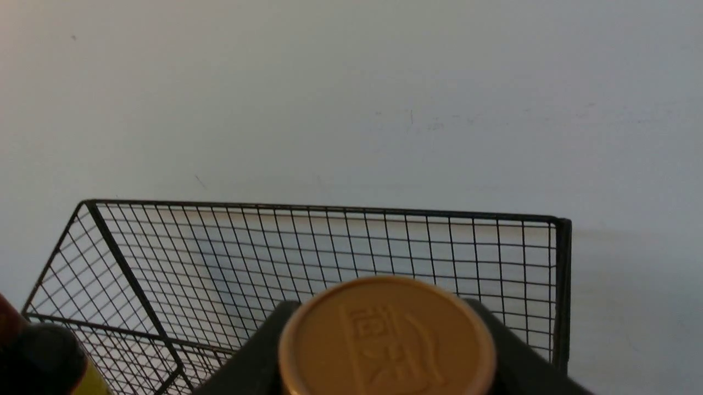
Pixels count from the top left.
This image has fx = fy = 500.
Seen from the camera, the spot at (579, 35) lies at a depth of 26 centimetres.
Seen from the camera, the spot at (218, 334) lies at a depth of 54 centimetres.
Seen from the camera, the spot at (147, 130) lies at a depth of 42 centimetres.
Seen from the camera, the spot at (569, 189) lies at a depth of 31 centimetres.
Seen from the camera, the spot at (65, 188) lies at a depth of 50 centimetres.
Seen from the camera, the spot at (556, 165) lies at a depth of 31 centimetres.
